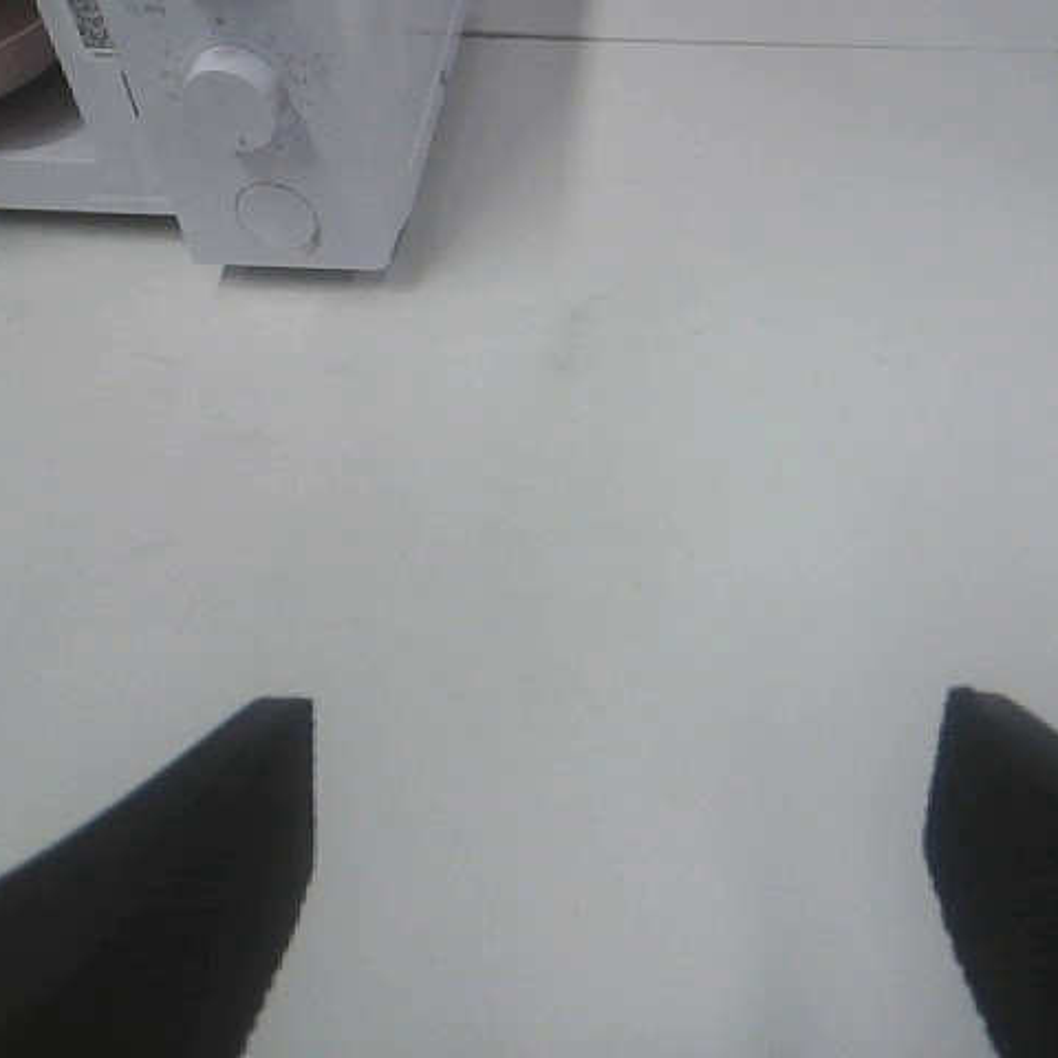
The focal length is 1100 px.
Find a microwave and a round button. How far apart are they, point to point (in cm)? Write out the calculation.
Microwave: pixel (267, 122), depth ≈ 44.0 cm
Round button: pixel (234, 89), depth ≈ 42.9 cm
Offset across the image ≈ 1.3 cm
Depth offset = 44.0 - 42.9 = 1.1 cm
Total distance = sqrt(offset across the image^2 + depth offset^2) = sqrt(1.3^2 + 1.1^2) = 1.7 cm
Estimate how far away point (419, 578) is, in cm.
42.5
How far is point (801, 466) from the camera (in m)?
0.46
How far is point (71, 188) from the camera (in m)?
0.52
